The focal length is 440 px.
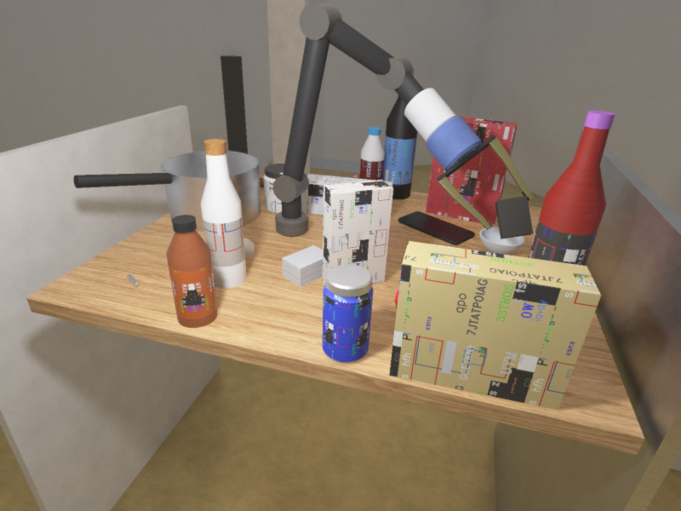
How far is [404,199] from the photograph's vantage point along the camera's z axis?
3.618 ft

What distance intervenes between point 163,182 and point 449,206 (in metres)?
0.61

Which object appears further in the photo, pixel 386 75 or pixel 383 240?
pixel 386 75

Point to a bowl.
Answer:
(495, 238)

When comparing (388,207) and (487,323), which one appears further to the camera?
(388,207)

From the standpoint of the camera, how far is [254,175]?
36.13 inches

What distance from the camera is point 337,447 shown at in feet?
4.60

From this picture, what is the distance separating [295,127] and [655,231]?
572 millimetres

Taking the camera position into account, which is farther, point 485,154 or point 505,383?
point 485,154

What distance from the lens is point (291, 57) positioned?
194.1 centimetres

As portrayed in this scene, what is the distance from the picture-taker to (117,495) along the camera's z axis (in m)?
1.22

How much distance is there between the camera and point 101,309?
2.144 feet

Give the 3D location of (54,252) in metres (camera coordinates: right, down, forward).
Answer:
(-0.585, -0.006, 0.897)

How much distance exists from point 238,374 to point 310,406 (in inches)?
12.56

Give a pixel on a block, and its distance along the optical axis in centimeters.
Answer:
(303, 266), 71.7 centimeters

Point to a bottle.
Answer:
(222, 219)

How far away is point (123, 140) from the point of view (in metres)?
1.03

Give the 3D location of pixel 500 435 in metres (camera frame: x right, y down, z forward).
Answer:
(0.491, 0.550, 1.343)

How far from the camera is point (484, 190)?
0.95m

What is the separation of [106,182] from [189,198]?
149 millimetres
